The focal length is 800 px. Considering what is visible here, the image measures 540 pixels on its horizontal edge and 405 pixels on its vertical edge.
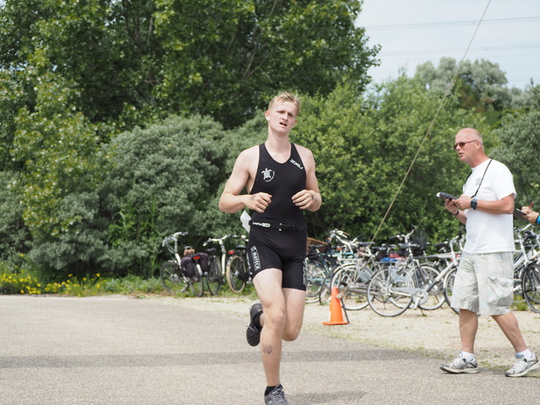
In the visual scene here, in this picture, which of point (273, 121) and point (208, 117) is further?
point (208, 117)

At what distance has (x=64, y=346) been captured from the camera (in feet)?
28.0

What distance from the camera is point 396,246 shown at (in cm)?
1473

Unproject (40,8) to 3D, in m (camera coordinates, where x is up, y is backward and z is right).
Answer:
(6.63, -27.22, -7.87)

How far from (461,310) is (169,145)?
45.9 ft

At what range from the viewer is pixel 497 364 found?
718 cm

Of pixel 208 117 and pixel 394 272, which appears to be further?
pixel 208 117

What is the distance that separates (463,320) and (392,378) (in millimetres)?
808

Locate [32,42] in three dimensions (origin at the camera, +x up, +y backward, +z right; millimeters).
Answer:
(5225, -25984, -7762)

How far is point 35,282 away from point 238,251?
18.4ft

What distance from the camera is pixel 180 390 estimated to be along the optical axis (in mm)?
5871

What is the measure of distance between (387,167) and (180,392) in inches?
586

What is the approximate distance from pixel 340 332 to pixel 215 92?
629 inches

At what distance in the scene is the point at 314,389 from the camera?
5.92 m

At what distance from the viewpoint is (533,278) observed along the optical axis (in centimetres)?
1206

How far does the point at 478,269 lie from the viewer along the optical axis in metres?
6.57

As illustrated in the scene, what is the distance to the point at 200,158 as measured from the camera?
20.2 meters

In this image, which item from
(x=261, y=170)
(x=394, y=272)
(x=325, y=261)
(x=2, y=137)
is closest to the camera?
(x=261, y=170)

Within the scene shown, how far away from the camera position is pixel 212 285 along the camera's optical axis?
57.6 feet

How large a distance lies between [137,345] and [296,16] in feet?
59.0

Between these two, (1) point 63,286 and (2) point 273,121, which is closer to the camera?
(2) point 273,121

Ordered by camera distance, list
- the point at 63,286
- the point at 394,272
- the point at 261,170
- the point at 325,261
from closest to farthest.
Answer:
1. the point at 261,170
2. the point at 394,272
3. the point at 325,261
4. the point at 63,286

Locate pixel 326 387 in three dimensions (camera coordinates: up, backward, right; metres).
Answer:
(-1.40, -5.99, 0.42)
